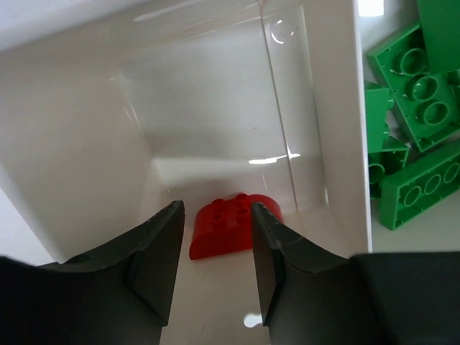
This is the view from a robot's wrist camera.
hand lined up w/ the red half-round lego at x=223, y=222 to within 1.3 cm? no
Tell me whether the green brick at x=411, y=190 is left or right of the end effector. right
